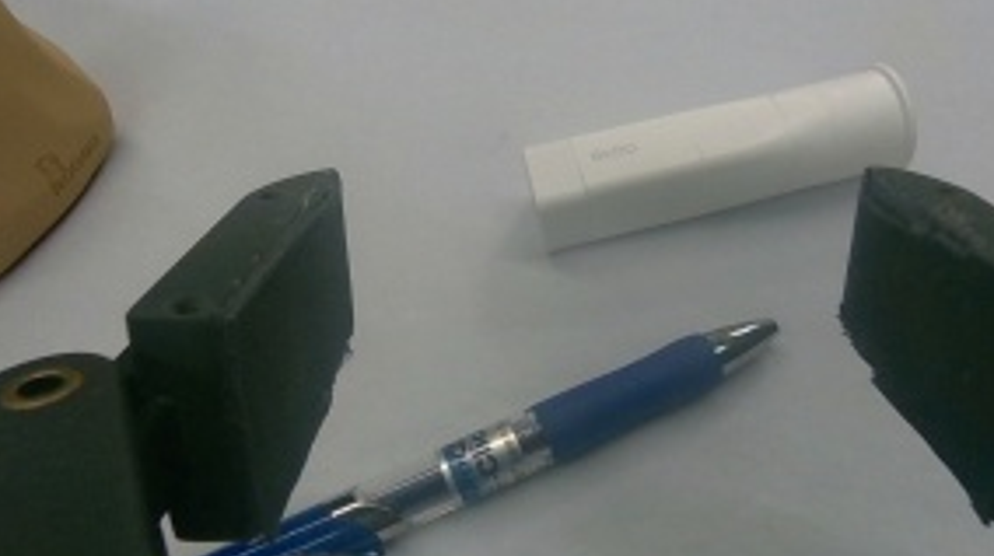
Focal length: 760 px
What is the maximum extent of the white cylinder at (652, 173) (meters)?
0.09 m.

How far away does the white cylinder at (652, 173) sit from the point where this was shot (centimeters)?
17 cm.

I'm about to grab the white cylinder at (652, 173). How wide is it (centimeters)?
2 cm.

